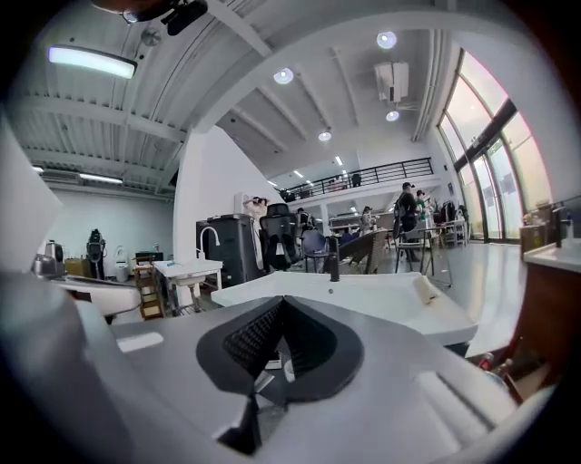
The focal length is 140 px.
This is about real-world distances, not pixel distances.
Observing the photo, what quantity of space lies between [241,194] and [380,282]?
3.19 metres

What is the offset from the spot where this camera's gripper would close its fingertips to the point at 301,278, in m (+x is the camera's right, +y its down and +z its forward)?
(0.069, 0.184, 0.519)

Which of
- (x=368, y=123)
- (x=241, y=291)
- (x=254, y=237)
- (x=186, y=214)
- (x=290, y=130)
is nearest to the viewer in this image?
(x=241, y=291)

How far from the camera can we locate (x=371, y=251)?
727mm

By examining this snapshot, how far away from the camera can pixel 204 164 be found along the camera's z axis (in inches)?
96.75

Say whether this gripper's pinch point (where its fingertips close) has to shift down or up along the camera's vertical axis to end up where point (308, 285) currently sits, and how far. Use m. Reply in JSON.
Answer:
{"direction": "down", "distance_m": 0.184}

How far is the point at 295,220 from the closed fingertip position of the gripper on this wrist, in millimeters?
1648

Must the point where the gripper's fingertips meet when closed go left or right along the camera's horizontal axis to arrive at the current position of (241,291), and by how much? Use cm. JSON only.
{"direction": "left", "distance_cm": 17.0}

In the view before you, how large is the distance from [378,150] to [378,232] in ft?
20.93

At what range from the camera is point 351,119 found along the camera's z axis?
468.8 centimetres

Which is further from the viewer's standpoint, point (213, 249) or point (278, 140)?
point (278, 140)

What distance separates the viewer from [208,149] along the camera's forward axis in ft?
8.39

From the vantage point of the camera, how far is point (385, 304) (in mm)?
294

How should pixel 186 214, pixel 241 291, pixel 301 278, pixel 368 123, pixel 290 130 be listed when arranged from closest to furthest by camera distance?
pixel 241 291 → pixel 301 278 → pixel 186 214 → pixel 368 123 → pixel 290 130

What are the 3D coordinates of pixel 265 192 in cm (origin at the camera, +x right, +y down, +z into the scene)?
(-73.6, -114.6, 422.8)

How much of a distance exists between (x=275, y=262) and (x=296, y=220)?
1.980 ft

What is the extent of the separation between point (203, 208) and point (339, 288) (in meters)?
2.73

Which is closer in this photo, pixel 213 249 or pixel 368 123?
pixel 213 249

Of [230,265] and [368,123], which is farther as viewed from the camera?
[368,123]

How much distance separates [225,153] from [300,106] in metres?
3.97

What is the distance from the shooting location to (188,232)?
1449 millimetres

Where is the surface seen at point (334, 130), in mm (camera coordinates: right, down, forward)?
(2138, -4625, 5434)

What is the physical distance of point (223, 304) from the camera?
37.7cm

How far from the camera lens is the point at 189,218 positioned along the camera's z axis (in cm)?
147.3

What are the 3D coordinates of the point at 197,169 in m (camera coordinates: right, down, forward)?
(-1.245, -0.816, 1.585)

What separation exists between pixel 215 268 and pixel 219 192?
88.20 inches

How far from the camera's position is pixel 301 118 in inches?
200.00
